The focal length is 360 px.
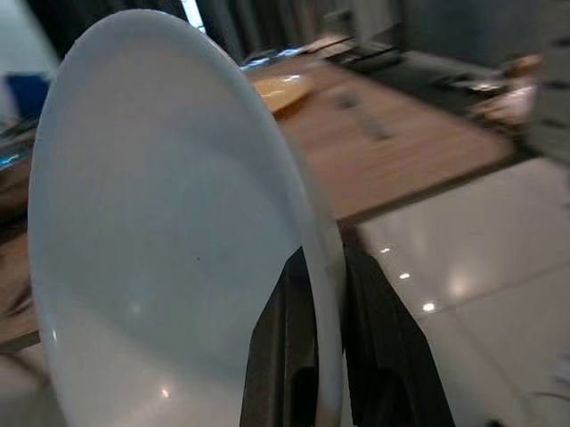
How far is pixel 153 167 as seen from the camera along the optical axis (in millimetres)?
140

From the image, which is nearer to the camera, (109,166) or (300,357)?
(300,357)

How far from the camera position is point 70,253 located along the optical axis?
160mm

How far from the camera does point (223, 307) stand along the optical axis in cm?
14.0

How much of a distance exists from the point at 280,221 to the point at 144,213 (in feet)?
0.22

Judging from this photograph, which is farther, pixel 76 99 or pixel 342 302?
pixel 76 99

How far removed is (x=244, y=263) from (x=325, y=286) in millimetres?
65

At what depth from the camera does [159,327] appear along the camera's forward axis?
156 millimetres

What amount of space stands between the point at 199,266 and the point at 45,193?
2.87 inches

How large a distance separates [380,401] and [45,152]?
0.14m

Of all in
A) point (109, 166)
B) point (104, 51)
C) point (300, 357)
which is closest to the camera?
point (300, 357)

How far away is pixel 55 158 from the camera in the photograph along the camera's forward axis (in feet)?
0.47

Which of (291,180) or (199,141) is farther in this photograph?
(199,141)

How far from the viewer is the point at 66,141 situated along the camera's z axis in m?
0.14

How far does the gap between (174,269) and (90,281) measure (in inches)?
1.67

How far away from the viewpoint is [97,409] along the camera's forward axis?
14.6 cm

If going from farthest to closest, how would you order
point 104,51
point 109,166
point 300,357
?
point 109,166 → point 104,51 → point 300,357

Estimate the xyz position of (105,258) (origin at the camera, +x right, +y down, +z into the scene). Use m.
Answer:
(-0.079, 0.022, 0.160)

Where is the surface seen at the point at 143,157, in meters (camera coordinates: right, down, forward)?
(-0.054, -0.019, 0.139)

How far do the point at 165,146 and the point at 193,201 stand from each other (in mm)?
23

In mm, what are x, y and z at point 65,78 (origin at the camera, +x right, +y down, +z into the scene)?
(-71, -42, 117)

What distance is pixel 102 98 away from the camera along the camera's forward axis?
123 mm

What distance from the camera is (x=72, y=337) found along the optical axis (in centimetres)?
15.8
